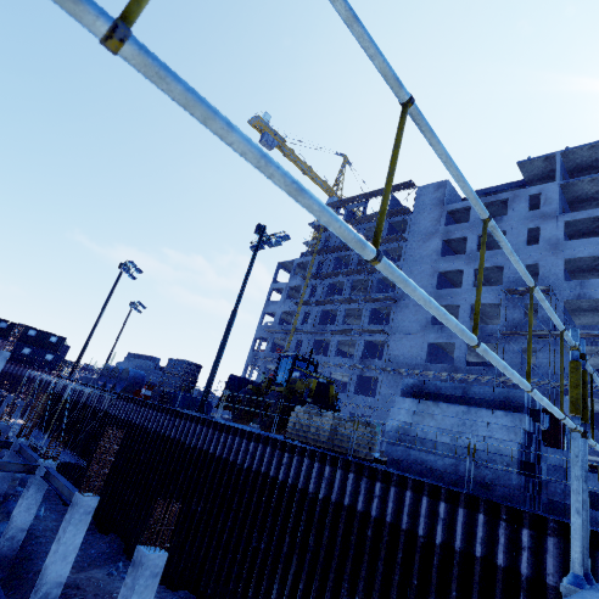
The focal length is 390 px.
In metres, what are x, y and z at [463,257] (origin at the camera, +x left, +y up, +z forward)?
(-17.50, 4.51, 39.86)

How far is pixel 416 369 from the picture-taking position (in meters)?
38.7

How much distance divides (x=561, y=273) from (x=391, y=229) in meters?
22.3

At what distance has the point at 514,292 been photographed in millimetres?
33947

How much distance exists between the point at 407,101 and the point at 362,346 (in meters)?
44.5

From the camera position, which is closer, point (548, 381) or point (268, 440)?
point (268, 440)

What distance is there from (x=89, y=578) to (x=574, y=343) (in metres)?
19.5

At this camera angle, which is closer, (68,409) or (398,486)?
(398,486)

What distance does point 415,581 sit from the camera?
10.0 meters

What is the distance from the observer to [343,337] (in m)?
47.1

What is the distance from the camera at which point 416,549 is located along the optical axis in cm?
1026

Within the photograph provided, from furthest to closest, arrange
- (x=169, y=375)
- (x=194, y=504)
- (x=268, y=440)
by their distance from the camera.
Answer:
(x=169, y=375) > (x=194, y=504) > (x=268, y=440)

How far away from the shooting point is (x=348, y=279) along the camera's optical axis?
50.5 m

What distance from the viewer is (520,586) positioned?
8.51m

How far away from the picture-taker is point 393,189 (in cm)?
5018

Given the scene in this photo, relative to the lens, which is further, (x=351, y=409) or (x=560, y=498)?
(x=351, y=409)

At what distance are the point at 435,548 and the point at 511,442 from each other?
10.9 feet

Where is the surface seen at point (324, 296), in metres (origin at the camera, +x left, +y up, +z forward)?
(-3.57, 0.54, 52.41)

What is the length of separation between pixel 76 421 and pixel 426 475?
2611 centimetres

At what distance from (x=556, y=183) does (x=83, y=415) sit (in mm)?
44955

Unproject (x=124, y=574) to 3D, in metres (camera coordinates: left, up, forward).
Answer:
(6.94, -11.01, 17.17)

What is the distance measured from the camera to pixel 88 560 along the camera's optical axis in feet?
59.7

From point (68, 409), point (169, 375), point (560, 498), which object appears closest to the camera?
point (560, 498)
